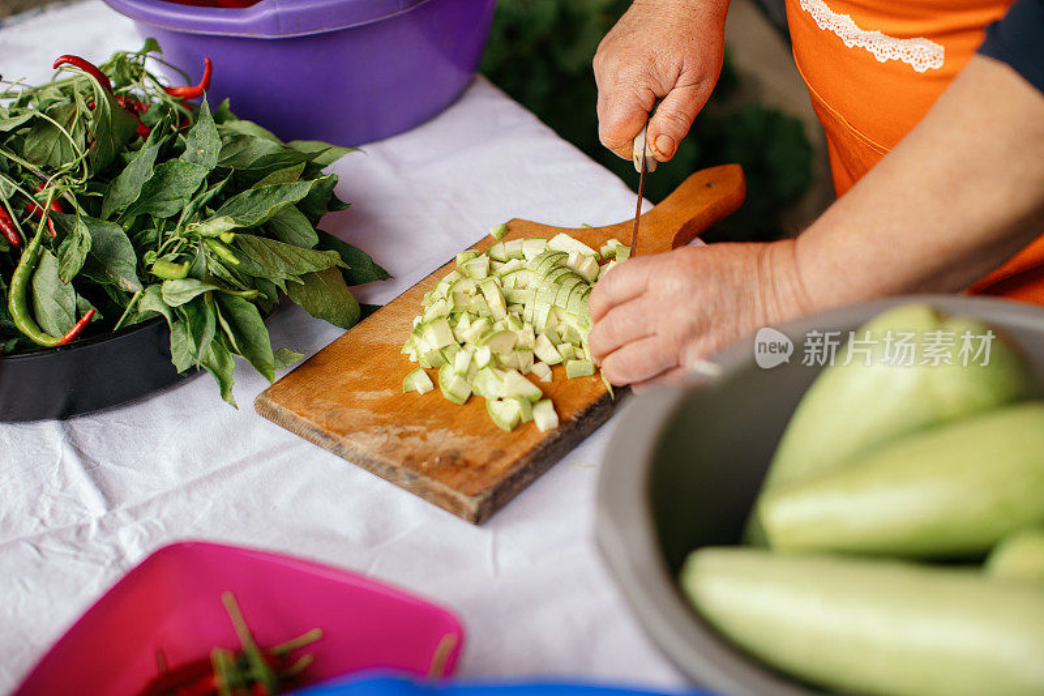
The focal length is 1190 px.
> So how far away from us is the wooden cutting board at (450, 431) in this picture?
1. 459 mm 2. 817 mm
2. 817 mm
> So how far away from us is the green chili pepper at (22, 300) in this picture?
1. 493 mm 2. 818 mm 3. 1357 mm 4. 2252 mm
2. 818 mm
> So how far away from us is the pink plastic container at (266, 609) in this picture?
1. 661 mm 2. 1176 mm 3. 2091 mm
1. 661 mm
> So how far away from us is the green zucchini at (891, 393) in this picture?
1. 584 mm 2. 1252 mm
1. 584 mm
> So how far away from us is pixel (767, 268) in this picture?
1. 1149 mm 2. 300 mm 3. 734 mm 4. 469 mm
3. 734 mm
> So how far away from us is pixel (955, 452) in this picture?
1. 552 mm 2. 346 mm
1. 552 mm
